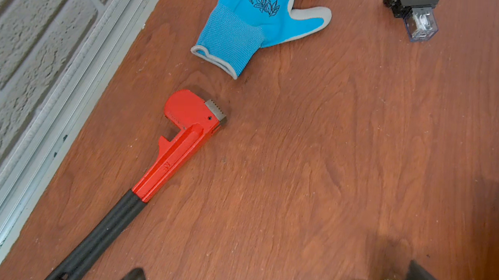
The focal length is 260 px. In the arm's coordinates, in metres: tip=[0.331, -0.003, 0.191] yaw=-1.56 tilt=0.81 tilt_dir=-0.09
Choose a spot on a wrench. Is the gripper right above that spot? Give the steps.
Wrench: at (161, 162)
Spot straight below the gripper: (260, 242)
Gap right in the image ≈ -0.103 m
Gap up in the image ≈ 0.072 m
Image right, in the arm's axes = (cos(yaw), sin(yaw)) = (cos(-1.56), sin(-1.56)) = (0.011, -1.000)
Image up, in the arm's axes = (-sin(yaw), cos(yaw)) = (1.000, 0.011)
Move = gap right × image right + gap up × image up = -0.103 × (0.011, -1.000) + 0.072 × (1.000, 0.011) = (0.071, 0.104) m
Goal = tip + move = (0.331, -0.003) + (0.071, 0.104) = (0.402, 0.101) m
Distance to move = √(0.071² + 0.104²) = 0.126 m
Lined up (within 0.02 m)? 0.126 ≥ 0.02, so no
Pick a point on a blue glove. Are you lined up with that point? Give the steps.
Blue glove: at (257, 5)
Spot straight below the gripper: (260, 242)
Gap right in the image ≈ -0.010 m
Gap up in the image ≈ 0.265 m
Image right, in the arm's axes = (cos(yaw), sin(yaw)) = (cos(-1.56), sin(-1.56)) = (0.011, -1.000)
Image up, in the arm's axes = (-sin(yaw), cos(yaw)) = (1.000, 0.011)
Move = gap right × image right + gap up × image up = -0.010 × (0.011, -1.000) + 0.265 × (1.000, 0.011) = (0.265, 0.013) m
Goal = tip + move = (0.331, -0.003) + (0.265, 0.013) = (0.596, 0.010) m
Distance to move = √(0.265² + 0.013²) = 0.265 m
Lined up (within 0.02 m)? 0.265 ≥ 0.02, so no
